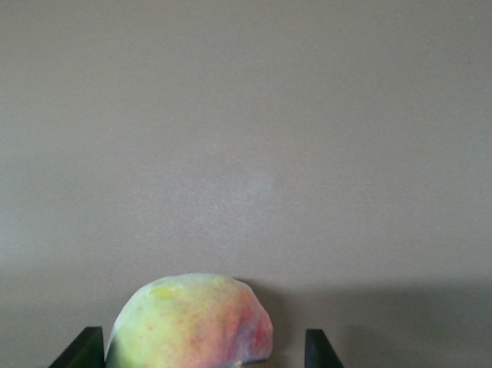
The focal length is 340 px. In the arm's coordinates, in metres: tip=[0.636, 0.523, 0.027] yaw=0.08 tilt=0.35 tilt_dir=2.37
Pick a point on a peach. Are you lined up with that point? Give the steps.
Peach: at (190, 348)
Going straight down, the gripper lands at: (208, 336)
Gap right in the picture ≈ 0.003 m
Gap up in the picture ≈ 0.003 m
Picture right, in the arm's axes = (cos(yaw), sin(yaw)) = (cos(0.08), sin(0.08)) = (0.997, 0.080)
Picture up, in the arm's axes = (-sin(yaw), cos(yaw)) = (-0.080, 0.997)
Move = gap right × picture right + gap up × picture up = 0.003 × (0.997, 0.080) + 0.003 × (-0.080, 0.997) = (0.003, 0.003) m
Goal = tip + move = (0.636, 0.523) + (0.003, 0.003) = (0.639, 0.526) m
Length of the move = √(0.003² + 0.003²) = 0.004 m
Lined up (within 0.02 m)? 0.004 < 0.02, so yes
